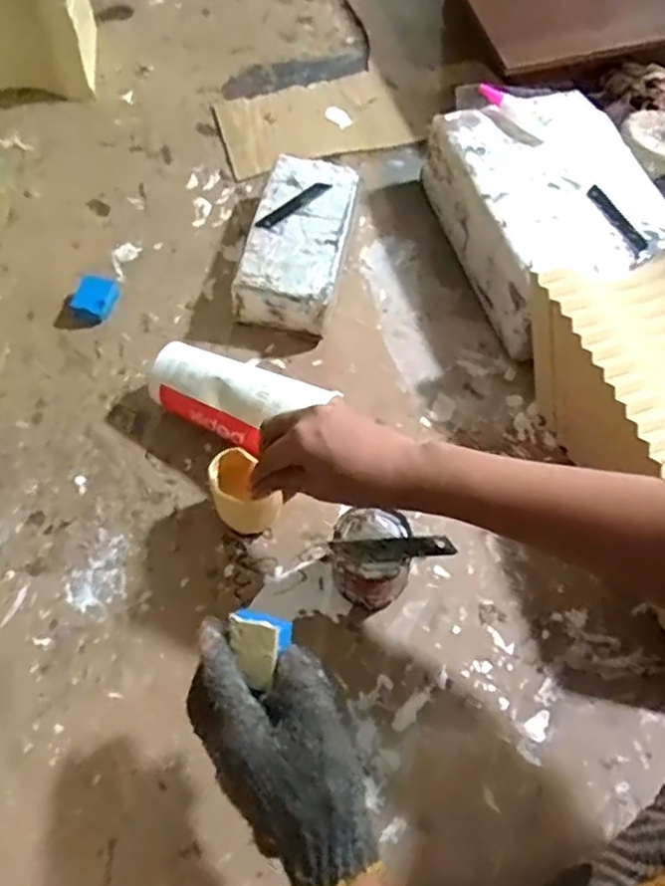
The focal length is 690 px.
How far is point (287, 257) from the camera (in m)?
0.720
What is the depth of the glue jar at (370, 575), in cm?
56.4
